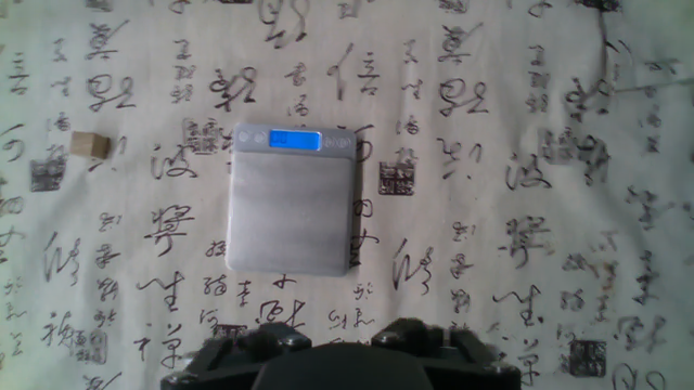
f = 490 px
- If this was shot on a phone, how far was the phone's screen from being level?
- 1°.
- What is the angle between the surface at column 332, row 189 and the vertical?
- 88°.
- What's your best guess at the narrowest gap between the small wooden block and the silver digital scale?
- 107 mm.
